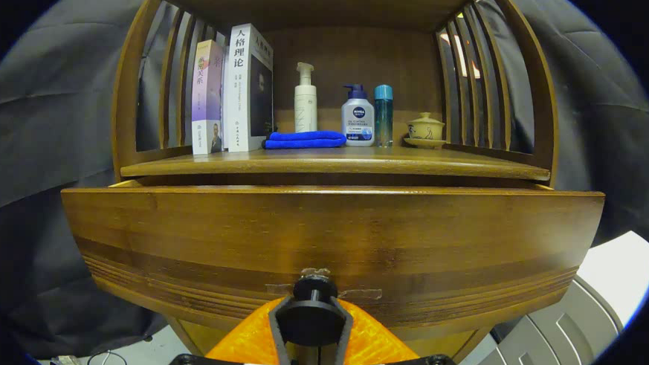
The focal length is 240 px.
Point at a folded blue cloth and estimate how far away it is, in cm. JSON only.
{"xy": [304, 137], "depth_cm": 38.9}
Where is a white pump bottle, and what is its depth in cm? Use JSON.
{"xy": [304, 99], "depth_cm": 41.8}
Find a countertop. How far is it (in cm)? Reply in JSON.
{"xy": [334, 164], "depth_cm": 22.0}
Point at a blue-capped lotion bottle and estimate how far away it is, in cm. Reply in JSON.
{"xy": [358, 116], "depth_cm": 41.1}
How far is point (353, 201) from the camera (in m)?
0.128
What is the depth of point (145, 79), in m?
0.616
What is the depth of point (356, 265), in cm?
13.9
